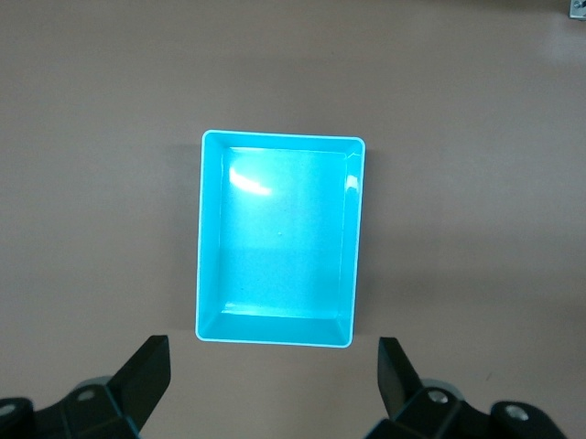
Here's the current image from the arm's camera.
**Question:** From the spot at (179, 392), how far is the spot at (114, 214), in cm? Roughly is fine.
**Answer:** 35 cm

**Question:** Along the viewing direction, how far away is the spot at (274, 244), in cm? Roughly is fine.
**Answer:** 64 cm

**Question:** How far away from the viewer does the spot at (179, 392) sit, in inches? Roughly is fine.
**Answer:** 26 in

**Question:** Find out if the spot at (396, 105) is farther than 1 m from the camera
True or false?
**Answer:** False

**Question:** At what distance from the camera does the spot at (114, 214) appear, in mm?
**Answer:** 630 mm

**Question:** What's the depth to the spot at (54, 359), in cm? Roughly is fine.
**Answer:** 65 cm

